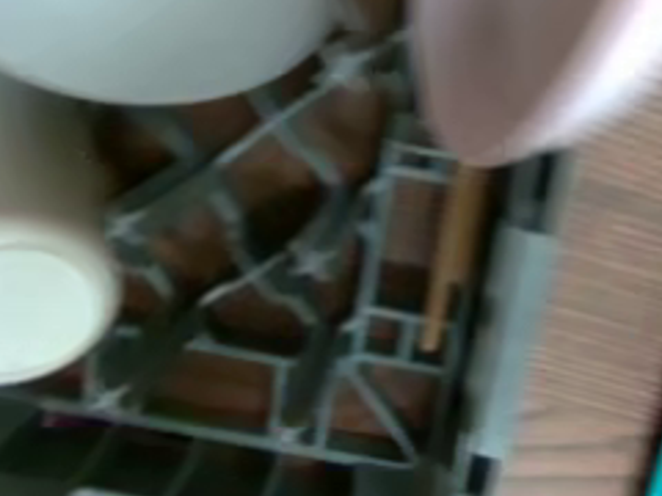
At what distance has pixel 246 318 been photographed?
0.347 m

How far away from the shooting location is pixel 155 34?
8.35 inches

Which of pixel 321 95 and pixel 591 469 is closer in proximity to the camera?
pixel 321 95

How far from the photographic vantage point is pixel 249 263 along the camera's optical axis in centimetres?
33.0

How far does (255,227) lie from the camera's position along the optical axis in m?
0.336

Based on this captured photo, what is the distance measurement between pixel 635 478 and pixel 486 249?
0.124 m

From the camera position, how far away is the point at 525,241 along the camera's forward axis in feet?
0.745

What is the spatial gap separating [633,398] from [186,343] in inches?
6.83

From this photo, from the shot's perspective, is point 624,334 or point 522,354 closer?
point 522,354

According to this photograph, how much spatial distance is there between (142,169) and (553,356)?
0.168m

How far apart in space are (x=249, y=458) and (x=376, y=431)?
5.0cm

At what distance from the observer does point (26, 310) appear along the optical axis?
9.53 inches

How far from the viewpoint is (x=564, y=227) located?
0.327 metres

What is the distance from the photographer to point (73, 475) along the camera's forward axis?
317 millimetres

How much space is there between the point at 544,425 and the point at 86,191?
19.7cm

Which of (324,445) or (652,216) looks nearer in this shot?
(652,216)

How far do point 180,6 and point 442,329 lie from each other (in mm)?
164

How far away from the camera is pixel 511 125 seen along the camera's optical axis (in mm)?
181

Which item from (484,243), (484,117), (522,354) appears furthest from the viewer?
(484,243)

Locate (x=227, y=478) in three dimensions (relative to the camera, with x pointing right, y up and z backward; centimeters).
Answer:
(-3.7, -8.5, -33.4)

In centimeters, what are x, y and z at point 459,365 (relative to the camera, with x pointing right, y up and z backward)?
(4.8, -4.4, -32.8)

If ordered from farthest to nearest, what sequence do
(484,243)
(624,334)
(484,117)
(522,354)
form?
(624,334)
(484,243)
(522,354)
(484,117)

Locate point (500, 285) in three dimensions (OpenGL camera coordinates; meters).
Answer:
(0.045, -0.010, -0.235)
